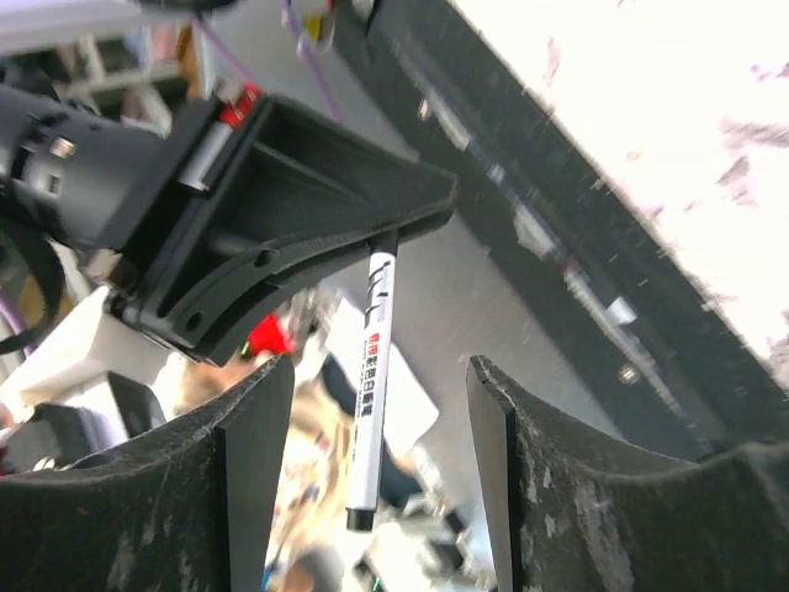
(1) Measure the gap from the fingertips to the marker.
[A] 0.04 m
[B] 0.02 m
Solution: B
